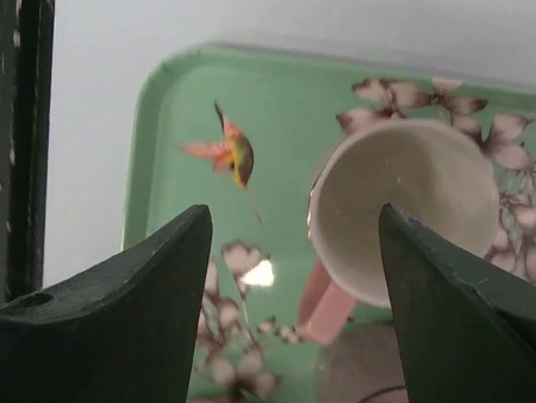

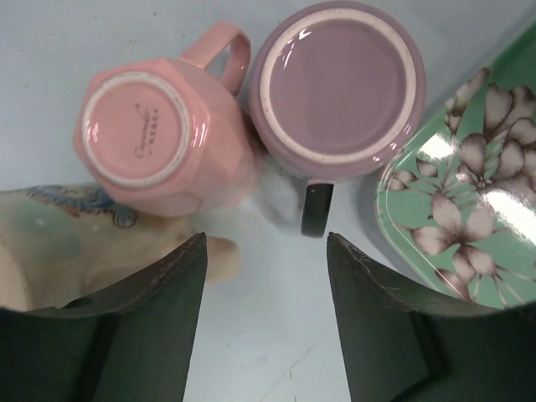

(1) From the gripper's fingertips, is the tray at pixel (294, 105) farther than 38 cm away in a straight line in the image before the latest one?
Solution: Nope
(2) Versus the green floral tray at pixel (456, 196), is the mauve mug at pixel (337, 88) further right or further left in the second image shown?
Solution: Left
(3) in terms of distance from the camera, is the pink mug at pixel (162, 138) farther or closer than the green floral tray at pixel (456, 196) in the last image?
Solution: Closer
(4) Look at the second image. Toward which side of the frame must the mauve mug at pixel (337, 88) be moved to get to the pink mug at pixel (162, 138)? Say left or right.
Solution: Left
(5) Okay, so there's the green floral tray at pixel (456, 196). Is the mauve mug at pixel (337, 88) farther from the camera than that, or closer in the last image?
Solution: Closer
